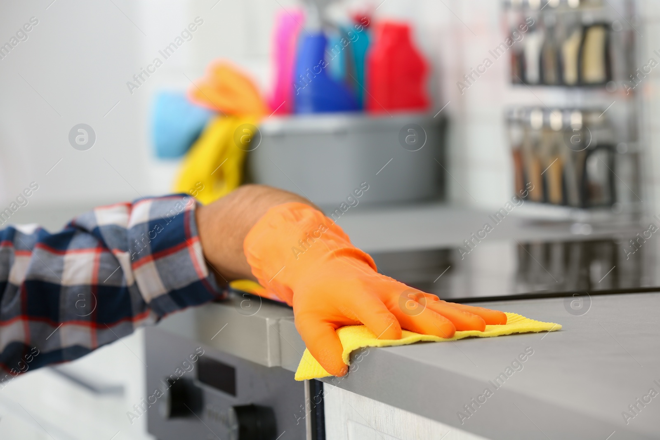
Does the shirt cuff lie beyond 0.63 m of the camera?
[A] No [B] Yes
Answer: [B]
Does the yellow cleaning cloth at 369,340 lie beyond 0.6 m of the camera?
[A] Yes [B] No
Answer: [A]
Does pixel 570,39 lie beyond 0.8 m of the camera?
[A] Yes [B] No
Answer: [A]
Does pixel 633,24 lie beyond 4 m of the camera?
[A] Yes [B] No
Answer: [B]
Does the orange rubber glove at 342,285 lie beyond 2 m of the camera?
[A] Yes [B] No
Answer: [B]
